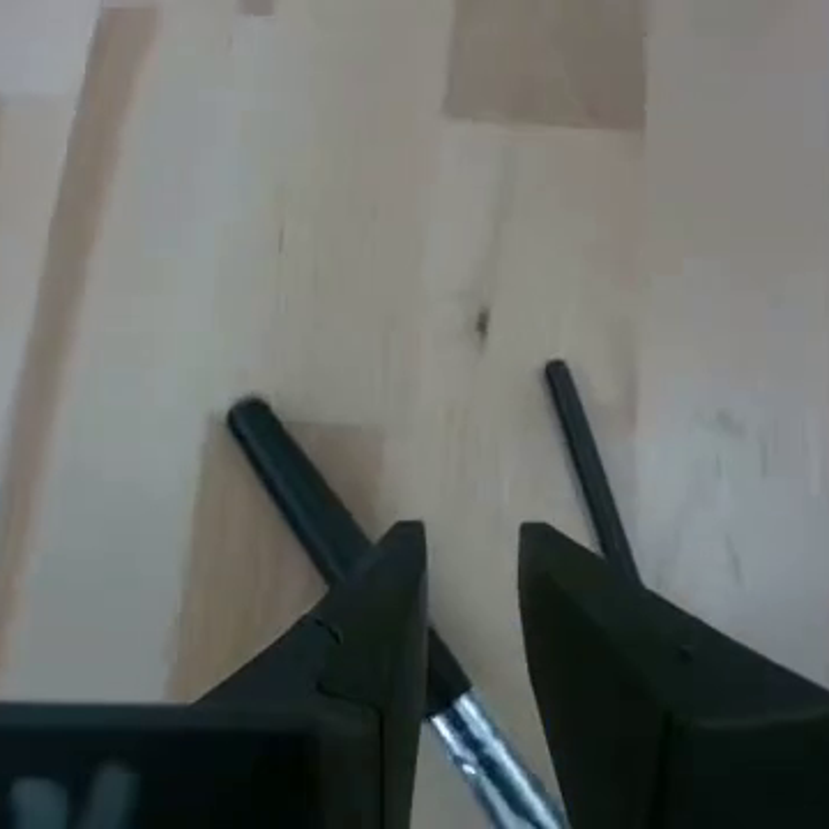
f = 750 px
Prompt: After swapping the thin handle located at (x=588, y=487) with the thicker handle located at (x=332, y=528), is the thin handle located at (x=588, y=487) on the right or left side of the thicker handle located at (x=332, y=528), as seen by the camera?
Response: left

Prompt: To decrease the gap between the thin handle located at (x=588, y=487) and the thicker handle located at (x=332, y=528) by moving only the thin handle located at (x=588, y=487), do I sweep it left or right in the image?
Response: left

